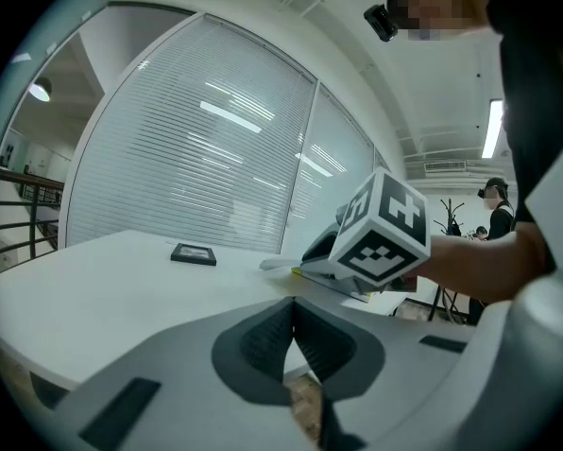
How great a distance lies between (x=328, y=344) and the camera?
6.3 cm

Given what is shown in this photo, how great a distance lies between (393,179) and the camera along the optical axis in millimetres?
108

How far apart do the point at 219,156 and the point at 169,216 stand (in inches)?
13.39

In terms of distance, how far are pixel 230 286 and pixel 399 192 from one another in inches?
11.28

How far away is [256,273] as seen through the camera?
36.1cm

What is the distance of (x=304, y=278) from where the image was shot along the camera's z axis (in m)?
0.41

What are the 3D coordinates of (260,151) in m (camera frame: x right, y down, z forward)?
(-0.114, -0.386, 0.697)

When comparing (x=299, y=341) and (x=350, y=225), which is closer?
(x=299, y=341)

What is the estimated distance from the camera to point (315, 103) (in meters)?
0.86

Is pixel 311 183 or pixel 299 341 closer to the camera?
pixel 299 341

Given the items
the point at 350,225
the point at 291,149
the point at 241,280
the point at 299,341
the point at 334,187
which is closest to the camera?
the point at 299,341

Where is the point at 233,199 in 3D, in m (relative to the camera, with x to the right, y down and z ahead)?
(-0.224, -0.124, 0.648)

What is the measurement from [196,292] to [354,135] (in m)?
1.65

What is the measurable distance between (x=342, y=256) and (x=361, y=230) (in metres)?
0.04

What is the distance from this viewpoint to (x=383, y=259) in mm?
102

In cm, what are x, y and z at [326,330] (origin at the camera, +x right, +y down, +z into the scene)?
(2.4, 5.8, 6.6)

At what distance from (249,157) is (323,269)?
25.99 inches

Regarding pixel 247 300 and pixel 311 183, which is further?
pixel 311 183

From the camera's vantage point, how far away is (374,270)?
0.373ft

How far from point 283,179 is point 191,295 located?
2.371 ft

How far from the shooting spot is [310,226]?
92.6 cm

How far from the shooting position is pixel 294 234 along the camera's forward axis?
2.808 ft

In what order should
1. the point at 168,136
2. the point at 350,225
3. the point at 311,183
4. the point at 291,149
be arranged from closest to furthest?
the point at 350,225 < the point at 168,136 < the point at 291,149 < the point at 311,183
